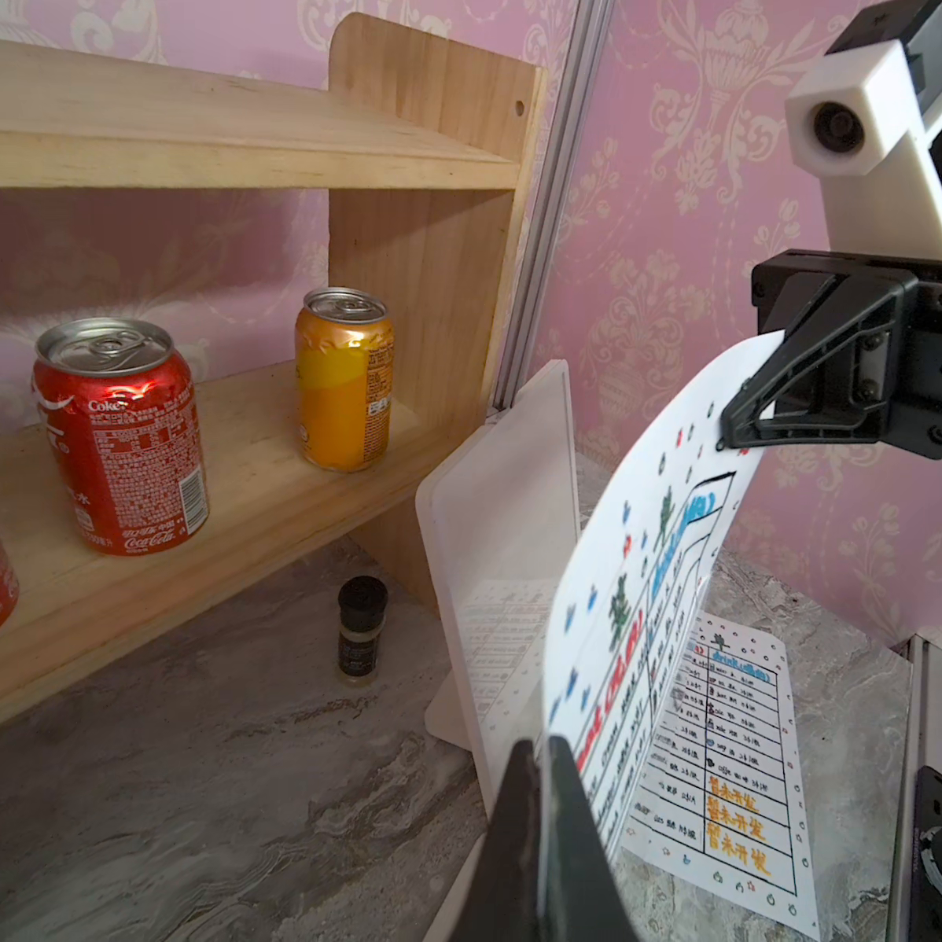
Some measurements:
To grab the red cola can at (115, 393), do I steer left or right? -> Left.
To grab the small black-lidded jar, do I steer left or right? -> Left.
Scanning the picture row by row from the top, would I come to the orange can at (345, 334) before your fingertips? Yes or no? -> Yes.
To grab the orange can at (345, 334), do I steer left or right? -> Left.
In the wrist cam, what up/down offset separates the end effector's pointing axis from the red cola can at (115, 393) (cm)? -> 0.3 cm up.
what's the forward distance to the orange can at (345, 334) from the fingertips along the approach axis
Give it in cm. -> Approximately 27.5 cm.
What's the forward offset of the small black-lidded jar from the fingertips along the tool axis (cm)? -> Approximately 29.6 cm.
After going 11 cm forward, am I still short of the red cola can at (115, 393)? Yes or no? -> Yes.
